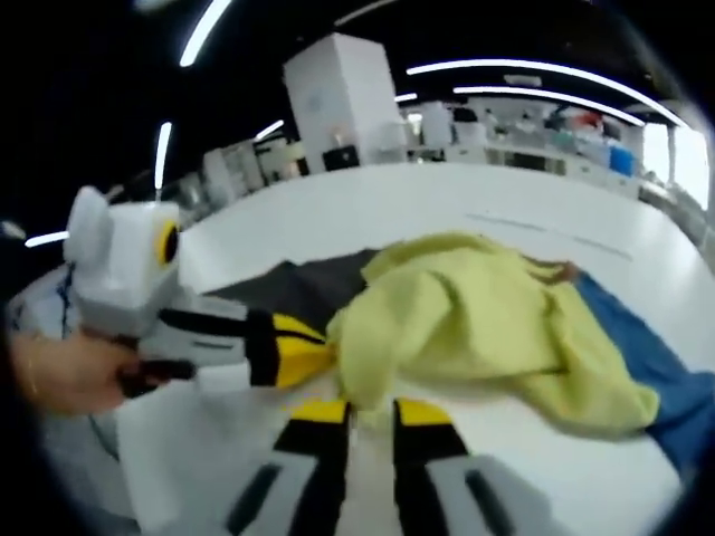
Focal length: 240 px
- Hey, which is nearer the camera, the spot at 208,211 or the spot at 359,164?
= spot at 359,164
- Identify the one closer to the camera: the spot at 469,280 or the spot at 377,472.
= spot at 377,472
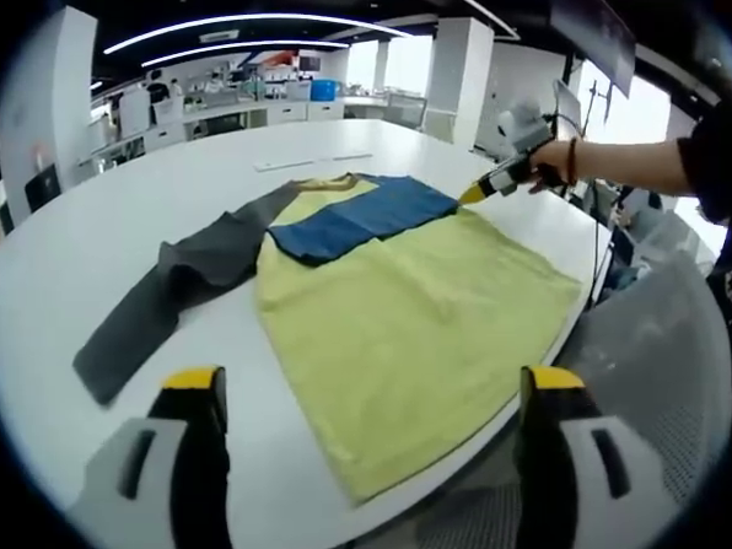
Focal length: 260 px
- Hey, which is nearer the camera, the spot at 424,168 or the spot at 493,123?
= spot at 424,168
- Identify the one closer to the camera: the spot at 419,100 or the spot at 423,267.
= spot at 423,267
